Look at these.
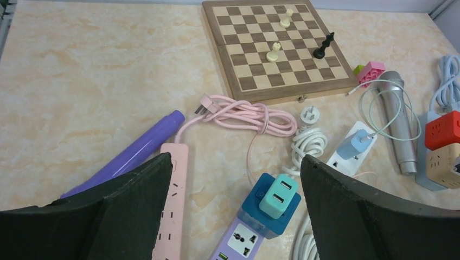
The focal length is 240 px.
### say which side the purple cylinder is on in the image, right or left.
left

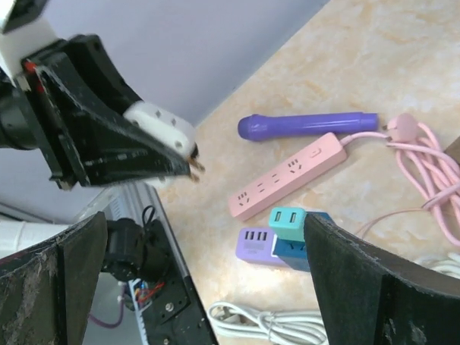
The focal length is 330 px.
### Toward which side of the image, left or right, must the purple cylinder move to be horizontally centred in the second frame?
left

